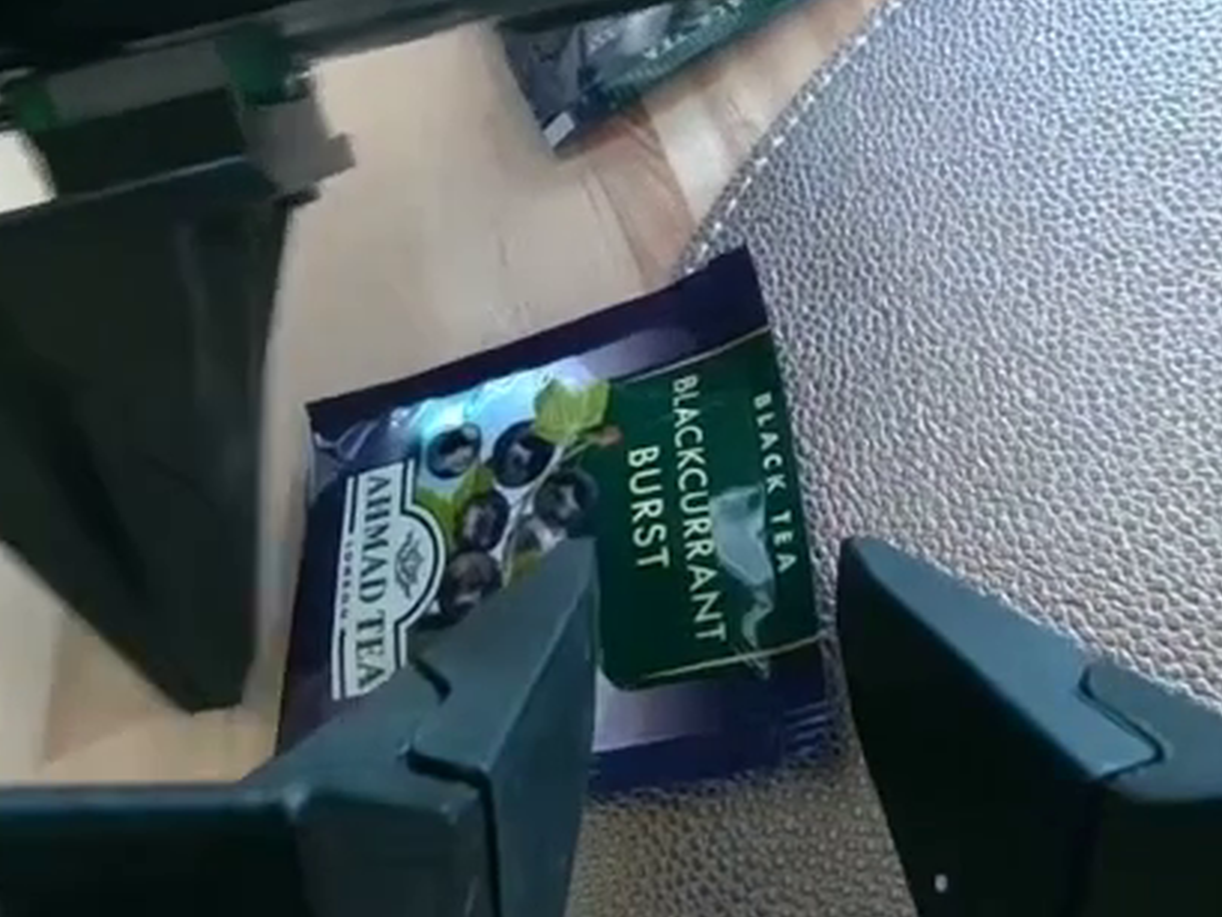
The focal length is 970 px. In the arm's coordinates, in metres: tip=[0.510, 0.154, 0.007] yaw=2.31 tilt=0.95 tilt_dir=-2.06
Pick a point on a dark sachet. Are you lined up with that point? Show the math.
Dark sachet: pixel (602, 434)
Where the gripper would land if lowered vertically: (755, 593)
Offset right in the image: about -0.020 m
Offset up in the image: about 0.025 m
Image right, in the arm's axes = (cos(yaw), sin(yaw)) = (cos(2.31), sin(2.31)) = (-0.674, 0.739)
Image up, in the arm's axes = (-sin(yaw), cos(yaw)) = (-0.739, -0.674)
Move = offset right * image right + offset up * image up = -0.020 * (-0.674, 0.739) + 0.025 * (-0.739, -0.674) = (-0.005, -0.032) m
New position = tip + move = (0.510, 0.154) + (-0.005, -0.032) = (0.505, 0.122) m
Distance to move = sqrt((-0.005)^2 + (-0.032)^2) = 0.032 m
Lined up (within 0.02 m)? 0.032 >= 0.02, so no
